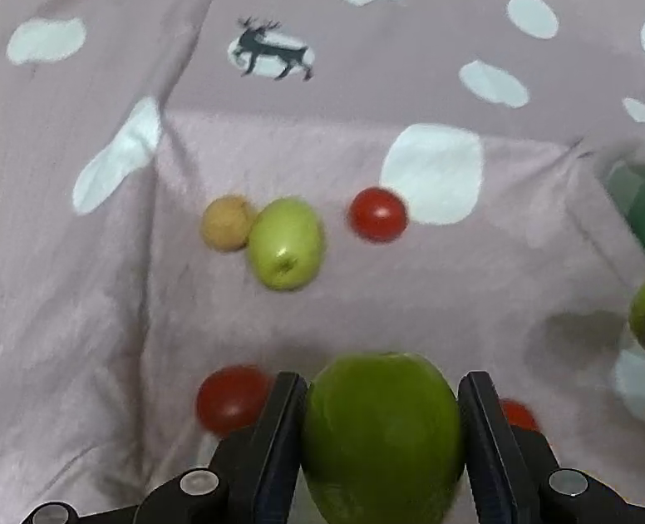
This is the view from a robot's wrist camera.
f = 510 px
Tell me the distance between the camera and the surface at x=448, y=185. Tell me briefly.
Somewhere near 30.5 cm.
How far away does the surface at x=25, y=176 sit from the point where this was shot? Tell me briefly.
Roughly 25.4 cm from the viewpoint.
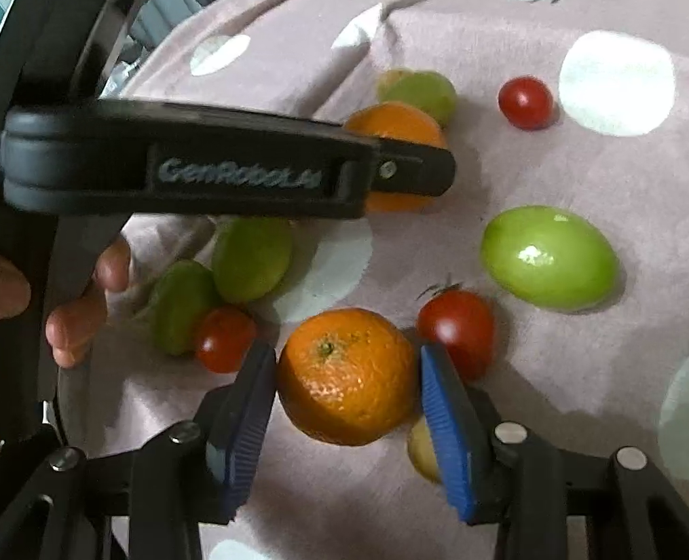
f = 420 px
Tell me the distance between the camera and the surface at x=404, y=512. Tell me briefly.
Somewhere near 12.2 cm.
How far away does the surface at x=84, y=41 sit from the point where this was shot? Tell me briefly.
Roughly 6.6 cm from the viewpoint.
